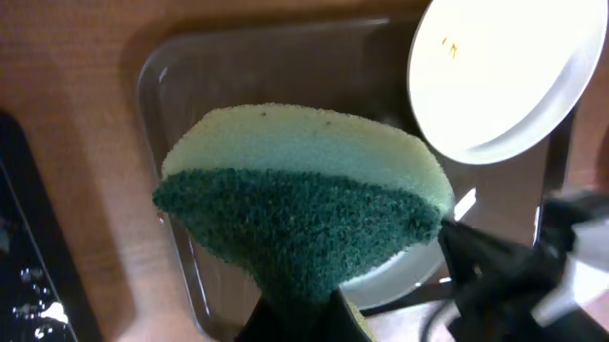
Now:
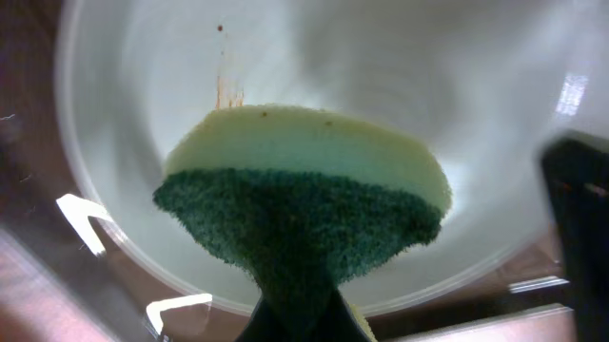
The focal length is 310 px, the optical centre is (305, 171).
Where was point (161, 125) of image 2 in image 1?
hidden
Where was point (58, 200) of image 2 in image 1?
hidden
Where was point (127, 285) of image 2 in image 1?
[197, 268]
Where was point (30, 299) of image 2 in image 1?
[145, 276]
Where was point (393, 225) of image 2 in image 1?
on the gripper
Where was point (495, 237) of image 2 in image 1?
hidden
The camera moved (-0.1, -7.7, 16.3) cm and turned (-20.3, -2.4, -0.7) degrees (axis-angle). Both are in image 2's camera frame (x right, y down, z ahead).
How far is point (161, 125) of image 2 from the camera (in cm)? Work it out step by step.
Same point in image 1: hidden, so can't triangulate
Depth ≈ 11.0 cm
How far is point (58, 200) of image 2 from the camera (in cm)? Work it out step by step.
Same point in image 1: hidden, so can't triangulate
Depth ≈ 12.4 cm
